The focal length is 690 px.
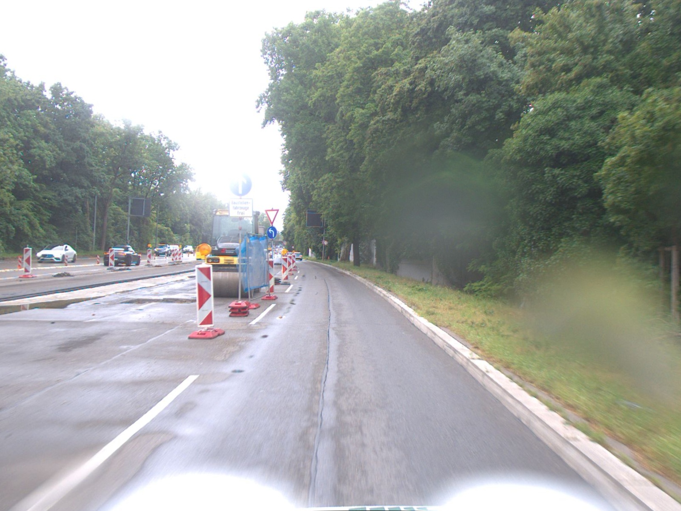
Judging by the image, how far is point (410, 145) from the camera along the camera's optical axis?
3208 centimetres

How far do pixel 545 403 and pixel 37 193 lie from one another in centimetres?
6238

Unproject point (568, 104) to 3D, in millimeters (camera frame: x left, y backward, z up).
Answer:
(-5085, -15128, 3197)

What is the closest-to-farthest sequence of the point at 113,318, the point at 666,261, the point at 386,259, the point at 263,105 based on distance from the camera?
the point at 666,261 < the point at 113,318 < the point at 386,259 < the point at 263,105

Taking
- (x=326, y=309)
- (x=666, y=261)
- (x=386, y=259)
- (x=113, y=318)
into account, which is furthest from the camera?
(x=386, y=259)

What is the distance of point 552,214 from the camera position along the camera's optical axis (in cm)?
1556

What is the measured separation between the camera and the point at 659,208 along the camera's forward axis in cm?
1232

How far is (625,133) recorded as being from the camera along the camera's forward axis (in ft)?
42.4

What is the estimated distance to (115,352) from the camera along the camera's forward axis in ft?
34.3

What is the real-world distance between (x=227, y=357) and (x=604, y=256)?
8.95 m

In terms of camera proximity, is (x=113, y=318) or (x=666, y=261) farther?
(x=113, y=318)

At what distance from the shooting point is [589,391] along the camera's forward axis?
6559mm

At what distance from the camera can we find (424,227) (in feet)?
91.8

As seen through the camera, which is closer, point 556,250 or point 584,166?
point 584,166

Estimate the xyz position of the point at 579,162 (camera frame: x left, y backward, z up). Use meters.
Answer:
(-5.26, -14.91, 1.96)

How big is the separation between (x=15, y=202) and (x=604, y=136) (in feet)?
184

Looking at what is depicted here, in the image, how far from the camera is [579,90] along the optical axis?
55.1ft

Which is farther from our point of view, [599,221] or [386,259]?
[386,259]

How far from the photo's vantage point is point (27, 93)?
62.8 meters

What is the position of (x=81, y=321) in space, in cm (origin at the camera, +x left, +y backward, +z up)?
(538, -1450, -130)

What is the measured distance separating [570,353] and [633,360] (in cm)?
106

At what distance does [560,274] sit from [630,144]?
3.57 metres

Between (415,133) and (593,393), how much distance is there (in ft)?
84.8
